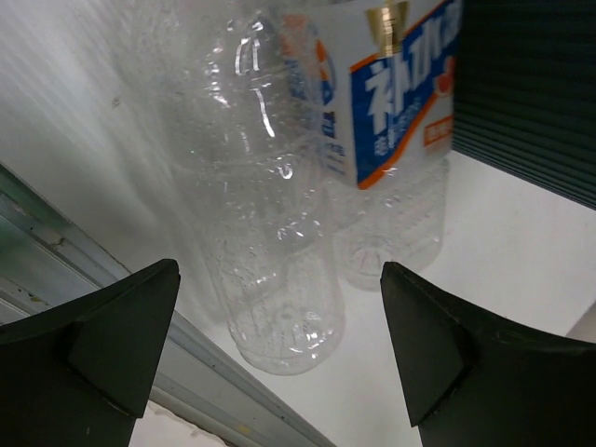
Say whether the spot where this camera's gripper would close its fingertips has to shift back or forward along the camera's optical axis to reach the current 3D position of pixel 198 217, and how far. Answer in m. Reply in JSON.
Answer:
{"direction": "forward", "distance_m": 0.034}

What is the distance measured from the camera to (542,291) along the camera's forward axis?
0.555 metres

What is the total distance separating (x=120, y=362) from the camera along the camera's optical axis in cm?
10.2

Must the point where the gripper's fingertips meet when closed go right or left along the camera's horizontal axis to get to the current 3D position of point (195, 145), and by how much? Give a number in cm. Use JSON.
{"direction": "left", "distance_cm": 3.9}

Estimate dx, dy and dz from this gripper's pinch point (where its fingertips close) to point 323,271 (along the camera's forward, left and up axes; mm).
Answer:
(103, -28, -14)

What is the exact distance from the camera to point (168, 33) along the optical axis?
142 mm

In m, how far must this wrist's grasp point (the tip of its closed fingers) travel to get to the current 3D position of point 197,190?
0.059

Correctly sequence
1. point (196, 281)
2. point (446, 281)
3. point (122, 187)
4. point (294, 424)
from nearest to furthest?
point (122, 187), point (196, 281), point (294, 424), point (446, 281)

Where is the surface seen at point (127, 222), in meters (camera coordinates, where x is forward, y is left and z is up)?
(0.165, 0.074, 0.002)

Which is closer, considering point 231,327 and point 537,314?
point 231,327

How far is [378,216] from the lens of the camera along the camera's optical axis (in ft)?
0.551

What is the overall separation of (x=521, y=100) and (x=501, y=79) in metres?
0.011

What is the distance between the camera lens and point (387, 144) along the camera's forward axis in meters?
0.144

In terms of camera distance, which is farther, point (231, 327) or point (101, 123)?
point (231, 327)

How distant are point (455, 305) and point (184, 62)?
135 mm

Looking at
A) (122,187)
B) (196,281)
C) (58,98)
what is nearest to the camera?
(58,98)

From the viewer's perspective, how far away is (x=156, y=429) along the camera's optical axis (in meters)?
0.222

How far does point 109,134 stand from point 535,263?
0.531m

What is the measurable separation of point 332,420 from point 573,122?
329 mm

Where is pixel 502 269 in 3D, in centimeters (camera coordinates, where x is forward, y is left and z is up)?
(42.9, -25.0, -5.0)

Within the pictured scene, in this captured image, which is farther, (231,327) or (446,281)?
(446,281)

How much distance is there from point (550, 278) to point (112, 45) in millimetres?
638

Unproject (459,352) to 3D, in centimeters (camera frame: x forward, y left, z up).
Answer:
(7.8, -3.6, -2.7)

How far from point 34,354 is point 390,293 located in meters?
0.108

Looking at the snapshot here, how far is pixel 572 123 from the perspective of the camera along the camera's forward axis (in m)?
0.131

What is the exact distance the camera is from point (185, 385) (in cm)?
23.0

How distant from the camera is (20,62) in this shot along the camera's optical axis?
12.3 cm
